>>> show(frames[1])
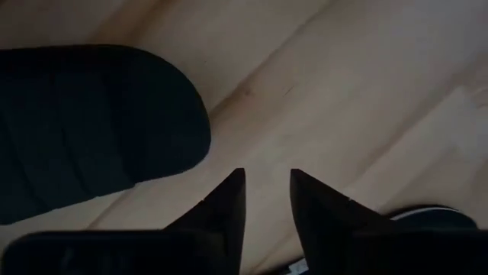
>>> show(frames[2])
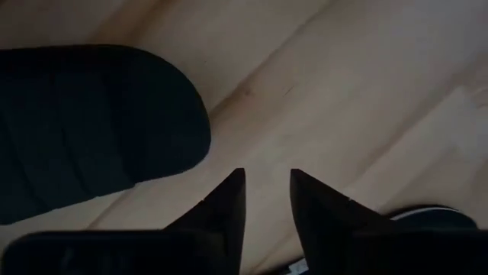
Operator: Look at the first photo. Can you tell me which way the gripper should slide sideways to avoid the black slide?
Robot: right
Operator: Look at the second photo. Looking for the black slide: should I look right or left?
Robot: left
